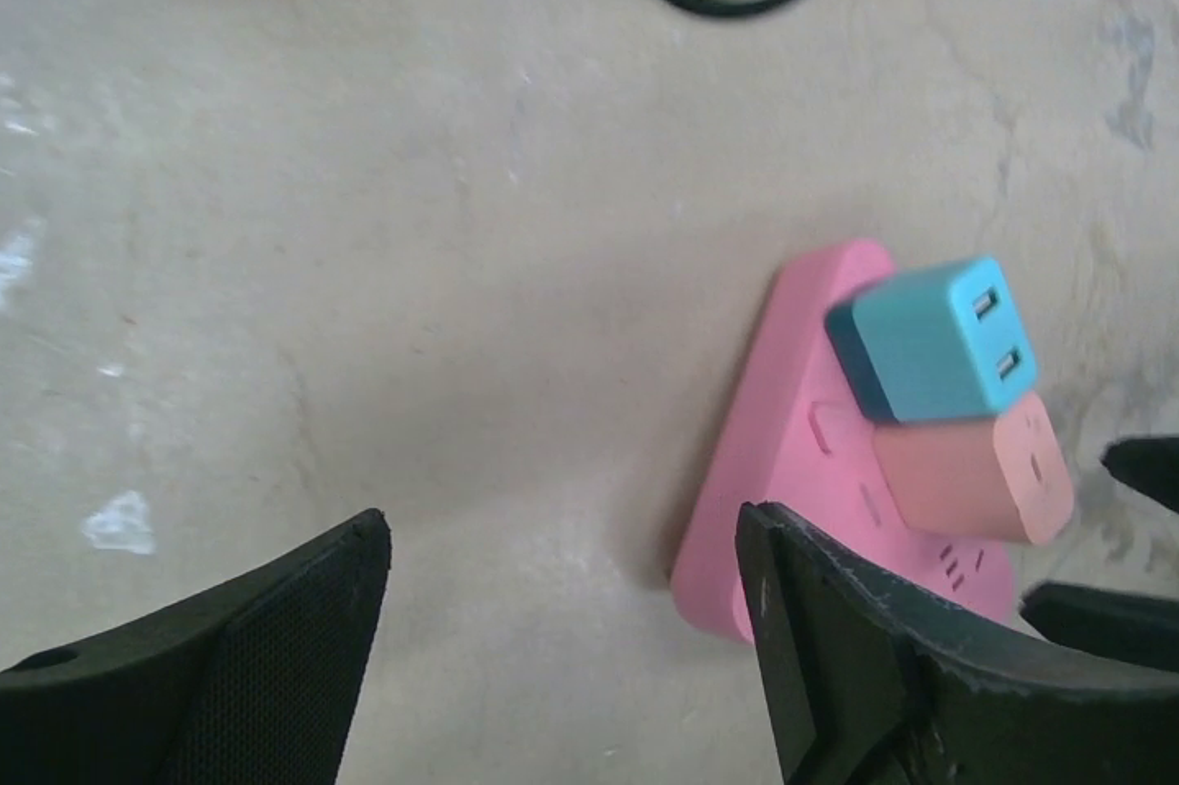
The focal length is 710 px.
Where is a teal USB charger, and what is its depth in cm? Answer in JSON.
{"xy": [932, 330], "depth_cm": 18.7}
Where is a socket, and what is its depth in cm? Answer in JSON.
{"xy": [792, 456], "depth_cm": 20.9}
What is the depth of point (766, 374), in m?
0.228
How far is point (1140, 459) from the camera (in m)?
0.212
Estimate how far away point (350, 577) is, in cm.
11.8
